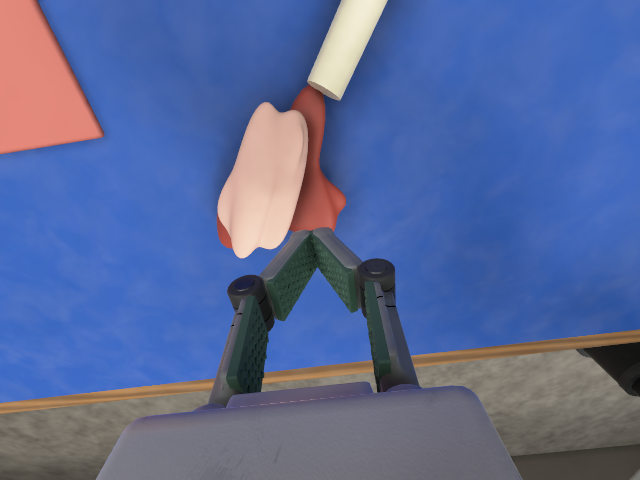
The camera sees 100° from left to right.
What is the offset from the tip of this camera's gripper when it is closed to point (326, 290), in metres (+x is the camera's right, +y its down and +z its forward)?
(0.011, 0.055, 0.173)

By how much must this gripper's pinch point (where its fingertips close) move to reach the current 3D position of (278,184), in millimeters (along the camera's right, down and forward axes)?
(-29, -51, 52)

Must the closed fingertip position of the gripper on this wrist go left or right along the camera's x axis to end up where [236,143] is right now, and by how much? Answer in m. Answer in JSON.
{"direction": "left", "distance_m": 0.073}

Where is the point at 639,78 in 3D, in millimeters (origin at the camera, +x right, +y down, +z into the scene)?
(272, -137, 227)

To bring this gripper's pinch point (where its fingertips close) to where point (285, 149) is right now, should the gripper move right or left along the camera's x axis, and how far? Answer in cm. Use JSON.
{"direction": "left", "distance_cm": 2.3}

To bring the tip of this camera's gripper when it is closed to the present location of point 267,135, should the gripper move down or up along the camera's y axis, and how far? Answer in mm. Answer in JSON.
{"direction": "up", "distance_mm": 87}

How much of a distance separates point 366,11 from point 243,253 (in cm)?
19.3

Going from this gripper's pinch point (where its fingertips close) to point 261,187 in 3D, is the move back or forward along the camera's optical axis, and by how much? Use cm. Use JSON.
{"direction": "forward", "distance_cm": 5.0}

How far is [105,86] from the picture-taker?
221mm

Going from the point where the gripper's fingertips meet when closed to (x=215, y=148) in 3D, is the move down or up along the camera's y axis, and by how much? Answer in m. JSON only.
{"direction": "up", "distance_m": 0.092}

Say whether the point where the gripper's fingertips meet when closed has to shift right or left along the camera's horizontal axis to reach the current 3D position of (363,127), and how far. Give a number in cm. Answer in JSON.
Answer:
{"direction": "right", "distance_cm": 4.3}

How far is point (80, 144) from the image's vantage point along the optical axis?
0.794 feet

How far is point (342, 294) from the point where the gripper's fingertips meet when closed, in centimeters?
3.6

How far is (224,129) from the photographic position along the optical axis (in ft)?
0.784

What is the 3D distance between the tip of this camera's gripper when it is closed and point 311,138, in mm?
111

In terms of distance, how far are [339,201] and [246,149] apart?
3.46 inches

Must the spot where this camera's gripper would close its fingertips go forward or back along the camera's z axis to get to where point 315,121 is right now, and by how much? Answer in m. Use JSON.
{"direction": "forward", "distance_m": 0.057}

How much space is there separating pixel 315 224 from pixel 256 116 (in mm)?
98

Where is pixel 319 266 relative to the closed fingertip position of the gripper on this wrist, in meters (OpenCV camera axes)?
(0.003, 0.008, 0.000)

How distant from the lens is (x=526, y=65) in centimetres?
22.1
